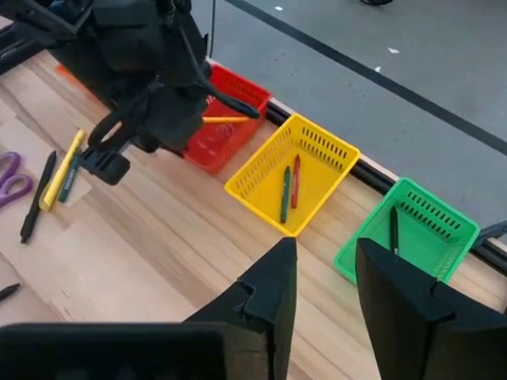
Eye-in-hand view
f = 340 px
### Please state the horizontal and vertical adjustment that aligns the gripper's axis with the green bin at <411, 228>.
right 144 mm, down 155 mm

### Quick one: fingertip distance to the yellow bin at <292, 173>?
398 mm

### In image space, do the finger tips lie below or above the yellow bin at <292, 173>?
below

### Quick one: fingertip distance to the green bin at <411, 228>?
387 mm

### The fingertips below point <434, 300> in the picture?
no

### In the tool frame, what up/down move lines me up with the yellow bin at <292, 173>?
down 96 mm

